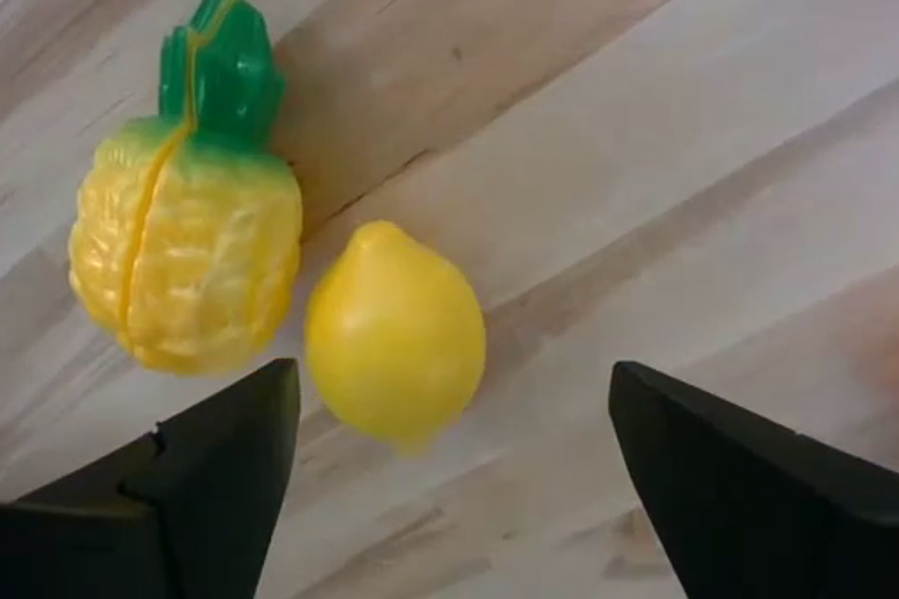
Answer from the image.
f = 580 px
A tray lid slides in from the camera's right side. Which is hidden last: the toy pineapple or the lemon?
Answer:
The toy pineapple
Suppose this picture is shown in an ordinary, unmirrored preview. Does the toy pineapple appear on the right or left side of the lemon?
Answer:
Left
Scanning this photo from bottom to top, which of the toy pineapple or the lemon do you reach last?
Answer:
The toy pineapple
Discarding the one that sits higher in the picture, which of the toy pineapple or the lemon is kept?
Answer:
The lemon
